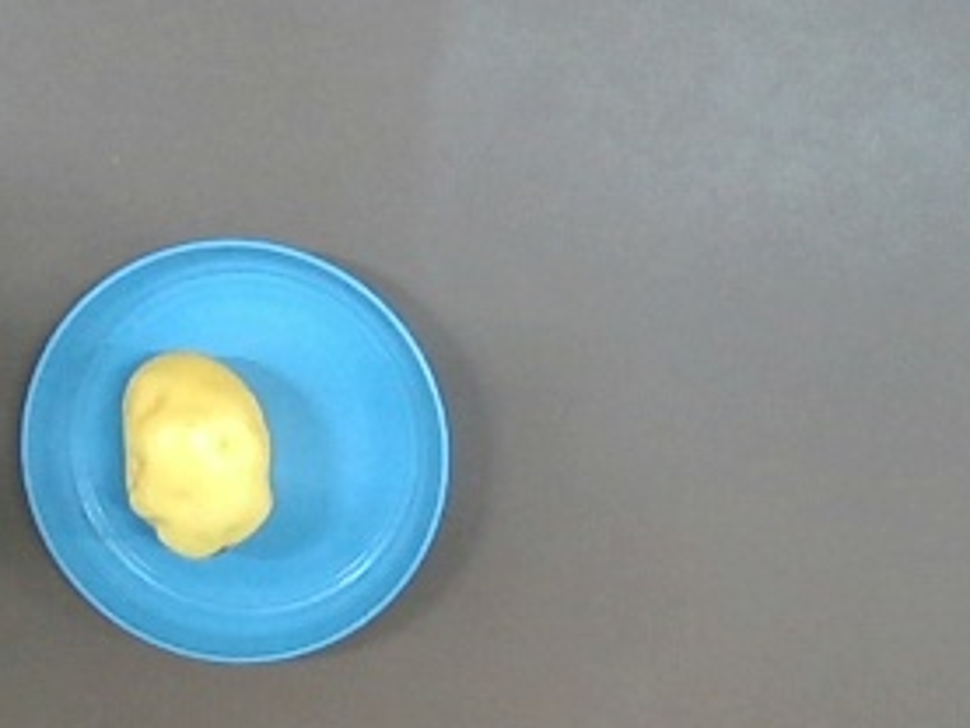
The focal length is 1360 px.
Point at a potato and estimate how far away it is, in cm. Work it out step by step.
Location: (204, 456)
Edge pixels: (197, 355), (197, 558)
Apparent size = 558 - 355 = 203 px
Real size ≈ 9.0 cm
Distance from the camera = focal length · real size / apparent size = 1360 · 9.0 / 203 = 60.3 cm
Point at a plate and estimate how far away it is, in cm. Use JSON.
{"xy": [372, 474], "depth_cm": 63.1}
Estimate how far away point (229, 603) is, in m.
0.64
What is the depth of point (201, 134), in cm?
62.4
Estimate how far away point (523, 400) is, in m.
0.64
